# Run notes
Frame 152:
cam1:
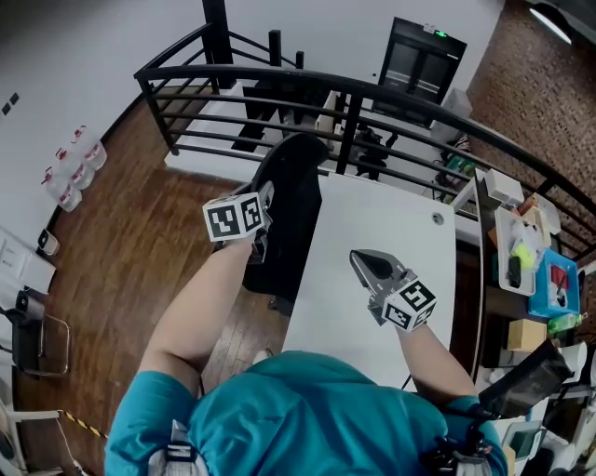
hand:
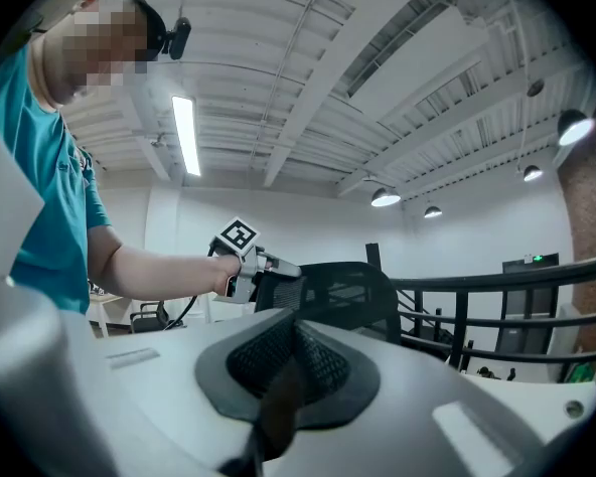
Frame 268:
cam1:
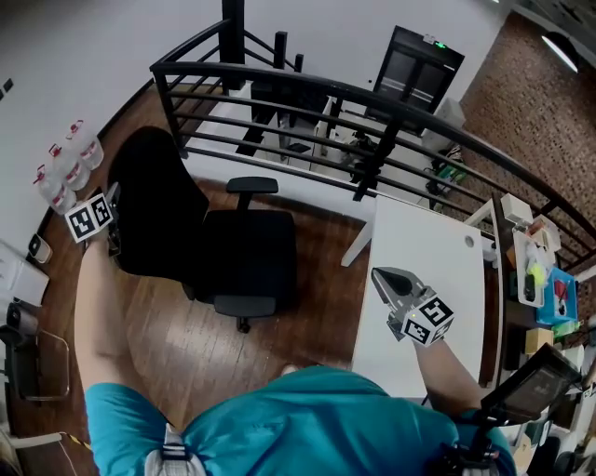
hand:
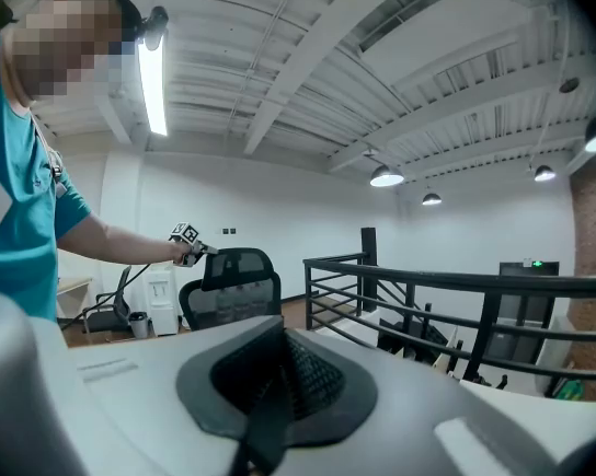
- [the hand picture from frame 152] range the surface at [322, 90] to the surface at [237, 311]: 3.62 m.
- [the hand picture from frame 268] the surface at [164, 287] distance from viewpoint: 1.89 m.
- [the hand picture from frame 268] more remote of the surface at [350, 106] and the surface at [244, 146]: The surface at [244, 146].
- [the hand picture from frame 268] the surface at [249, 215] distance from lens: 2.68 m.
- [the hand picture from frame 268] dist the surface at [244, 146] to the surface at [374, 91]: 2.28 m.
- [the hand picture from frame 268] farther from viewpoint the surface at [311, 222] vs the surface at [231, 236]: The surface at [311, 222].
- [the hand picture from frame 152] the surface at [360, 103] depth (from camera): 1.57 m.
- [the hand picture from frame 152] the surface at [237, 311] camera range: 2.62 m.
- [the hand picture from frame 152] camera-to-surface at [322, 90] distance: 1.31 m.
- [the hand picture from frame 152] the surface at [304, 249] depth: 3.16 m.
